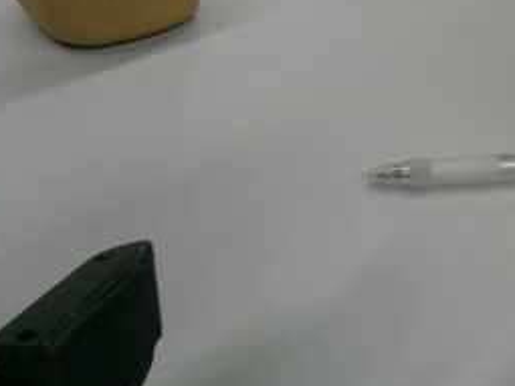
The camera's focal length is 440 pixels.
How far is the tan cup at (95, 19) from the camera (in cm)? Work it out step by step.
Real size ≈ 7.0 cm
Edge pixels: (33, 19), (188, 19)
Size in pixels = 188 - 33 = 155 px
Distance = focal length · real size / size in pixels = 440 · 7.0 / 155 = 19.9 cm
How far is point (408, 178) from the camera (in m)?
0.18
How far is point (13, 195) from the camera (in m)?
0.16
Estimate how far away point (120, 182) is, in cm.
16.6
